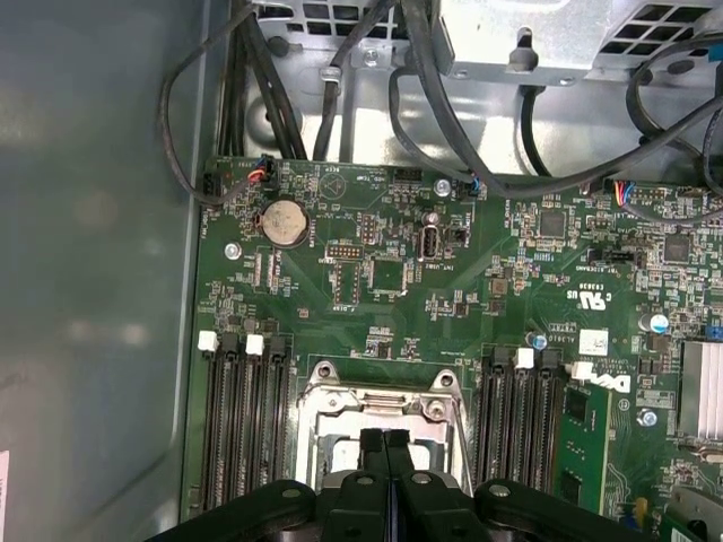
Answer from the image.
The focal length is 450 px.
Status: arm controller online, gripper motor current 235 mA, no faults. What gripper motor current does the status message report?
235 mA

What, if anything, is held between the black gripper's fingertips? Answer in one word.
Nothing

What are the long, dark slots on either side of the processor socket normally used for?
They hold the computer's memory modules.

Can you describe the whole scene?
A black gripper reaches in from the bottom edge over a green circuit board inside a metal computer case. The board has a metal-framed processor socket, dark memory slots on both sides of it and a round coin battery. Black cables run across the top of the case.

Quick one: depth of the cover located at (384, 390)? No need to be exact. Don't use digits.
Two hundred one millimetres

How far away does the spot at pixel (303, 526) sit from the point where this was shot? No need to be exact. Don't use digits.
One hundred one millimetres

